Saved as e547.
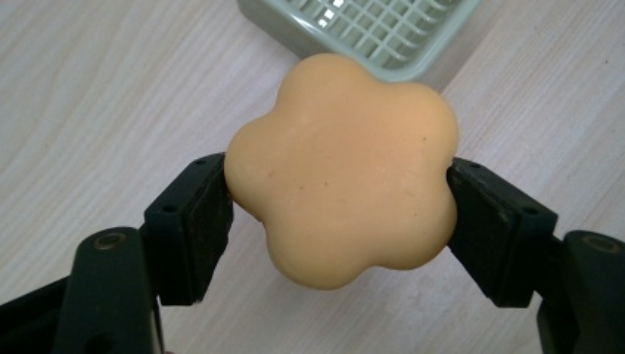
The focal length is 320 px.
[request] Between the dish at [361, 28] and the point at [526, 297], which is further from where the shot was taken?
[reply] The dish at [361, 28]
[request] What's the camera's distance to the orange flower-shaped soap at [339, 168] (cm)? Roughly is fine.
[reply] 8 centimeters
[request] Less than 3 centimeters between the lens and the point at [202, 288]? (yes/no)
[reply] No
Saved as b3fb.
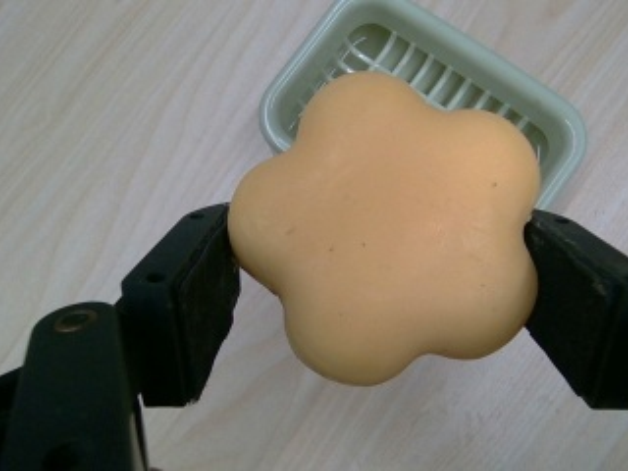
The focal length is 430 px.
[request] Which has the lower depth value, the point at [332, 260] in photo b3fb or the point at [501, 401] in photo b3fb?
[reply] The point at [332, 260] in photo b3fb
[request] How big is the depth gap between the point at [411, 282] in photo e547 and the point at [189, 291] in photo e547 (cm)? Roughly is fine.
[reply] 10 centimeters
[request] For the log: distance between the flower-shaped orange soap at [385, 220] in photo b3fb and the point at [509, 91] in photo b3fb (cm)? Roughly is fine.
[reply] 13 centimeters
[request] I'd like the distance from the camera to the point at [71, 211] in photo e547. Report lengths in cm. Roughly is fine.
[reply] 18 centimeters
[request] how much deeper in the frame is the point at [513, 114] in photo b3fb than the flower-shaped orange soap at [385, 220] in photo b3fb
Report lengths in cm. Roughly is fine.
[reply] 10 centimeters
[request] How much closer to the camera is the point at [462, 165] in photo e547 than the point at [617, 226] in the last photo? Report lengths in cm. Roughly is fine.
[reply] 10 centimeters
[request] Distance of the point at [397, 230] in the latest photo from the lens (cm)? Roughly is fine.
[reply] 8 centimeters
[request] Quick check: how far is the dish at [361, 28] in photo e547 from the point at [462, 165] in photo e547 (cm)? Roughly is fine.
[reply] 11 centimeters
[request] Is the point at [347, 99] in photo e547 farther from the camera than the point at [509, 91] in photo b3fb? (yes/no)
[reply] No
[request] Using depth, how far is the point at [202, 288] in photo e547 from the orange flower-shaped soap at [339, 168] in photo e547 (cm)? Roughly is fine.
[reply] 4 centimeters
